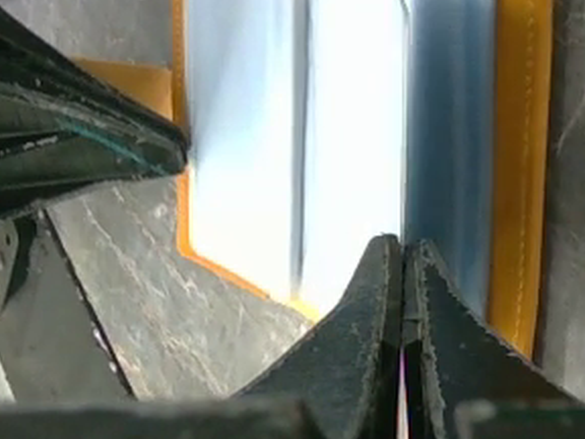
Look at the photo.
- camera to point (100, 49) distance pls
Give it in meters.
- 0.342 meters
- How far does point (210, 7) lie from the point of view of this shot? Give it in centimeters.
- 25.3 centimeters
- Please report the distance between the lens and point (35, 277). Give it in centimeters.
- 42.8 centimeters
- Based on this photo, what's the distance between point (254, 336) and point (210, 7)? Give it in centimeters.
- 10.8 centimeters
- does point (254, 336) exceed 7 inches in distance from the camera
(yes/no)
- yes
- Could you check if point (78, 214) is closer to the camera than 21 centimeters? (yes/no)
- no
